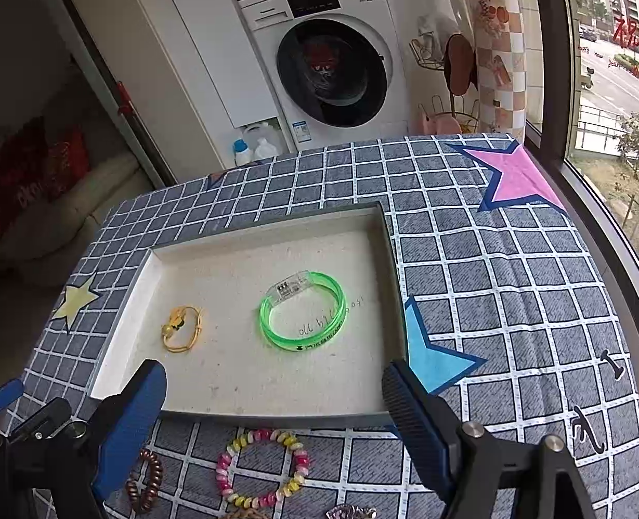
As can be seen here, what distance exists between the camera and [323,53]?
1.083 meters

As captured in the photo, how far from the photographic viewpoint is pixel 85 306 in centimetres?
38.4

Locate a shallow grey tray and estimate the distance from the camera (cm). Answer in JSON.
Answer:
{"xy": [261, 416], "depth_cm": 19.3}

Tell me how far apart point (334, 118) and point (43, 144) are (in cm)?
184.3

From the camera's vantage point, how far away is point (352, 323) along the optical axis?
0.267 metres

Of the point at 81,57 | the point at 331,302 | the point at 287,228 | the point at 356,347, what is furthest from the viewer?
the point at 81,57

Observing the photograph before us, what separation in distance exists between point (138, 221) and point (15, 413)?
1.307 ft

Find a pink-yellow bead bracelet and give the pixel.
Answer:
(263, 468)

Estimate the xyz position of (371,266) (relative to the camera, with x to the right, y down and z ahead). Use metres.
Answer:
(0.050, 0.006, 0.307)

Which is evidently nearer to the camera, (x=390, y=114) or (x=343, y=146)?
(x=343, y=146)

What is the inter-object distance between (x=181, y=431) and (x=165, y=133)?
1.202 metres

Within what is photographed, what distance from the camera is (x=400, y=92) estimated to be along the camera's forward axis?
49.32 inches

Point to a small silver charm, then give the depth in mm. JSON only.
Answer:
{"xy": [350, 515], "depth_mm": 160}

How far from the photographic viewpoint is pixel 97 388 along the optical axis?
0.242 m

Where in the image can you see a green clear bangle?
(302, 310)

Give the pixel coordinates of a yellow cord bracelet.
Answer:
(181, 328)

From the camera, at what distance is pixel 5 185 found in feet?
4.161

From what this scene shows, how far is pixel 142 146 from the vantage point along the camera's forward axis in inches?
46.24

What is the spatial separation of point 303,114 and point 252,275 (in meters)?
1.255

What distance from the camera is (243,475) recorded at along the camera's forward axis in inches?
7.69

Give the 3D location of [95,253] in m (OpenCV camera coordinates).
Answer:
(-0.401, -0.017, 0.477)

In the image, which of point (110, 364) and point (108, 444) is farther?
point (110, 364)

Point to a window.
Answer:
[635,81]
